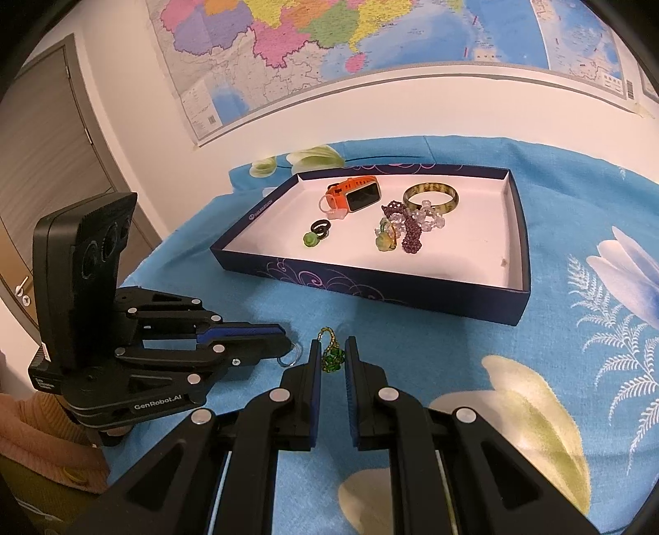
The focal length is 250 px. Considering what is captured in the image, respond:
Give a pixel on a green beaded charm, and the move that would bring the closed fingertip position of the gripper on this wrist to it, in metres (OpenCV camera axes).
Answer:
[331, 359], offset (-0.001, 0.002, -0.004)

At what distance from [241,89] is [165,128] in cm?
40.4

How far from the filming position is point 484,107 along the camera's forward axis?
8.91 inches

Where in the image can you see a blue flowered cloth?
[555,329]

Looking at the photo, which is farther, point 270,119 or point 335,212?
point 270,119

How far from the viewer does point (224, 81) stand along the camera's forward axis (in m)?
0.368

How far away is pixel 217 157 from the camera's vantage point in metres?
0.558

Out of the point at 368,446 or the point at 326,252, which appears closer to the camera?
the point at 368,446

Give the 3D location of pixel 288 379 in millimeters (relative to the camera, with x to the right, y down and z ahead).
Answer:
(-17, 37, 94)

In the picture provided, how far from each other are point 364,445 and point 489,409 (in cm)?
8.1

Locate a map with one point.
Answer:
(329,37)

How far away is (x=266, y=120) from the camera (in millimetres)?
413

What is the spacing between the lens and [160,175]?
2.561ft

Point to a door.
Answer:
(45, 156)

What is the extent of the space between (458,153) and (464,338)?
0.879 feet

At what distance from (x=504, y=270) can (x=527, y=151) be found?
214 mm

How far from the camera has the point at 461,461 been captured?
0.051 metres

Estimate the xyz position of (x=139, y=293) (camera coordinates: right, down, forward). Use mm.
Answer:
(-150, 7, 156)

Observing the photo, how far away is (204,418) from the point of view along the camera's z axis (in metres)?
0.063

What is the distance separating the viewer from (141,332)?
131mm
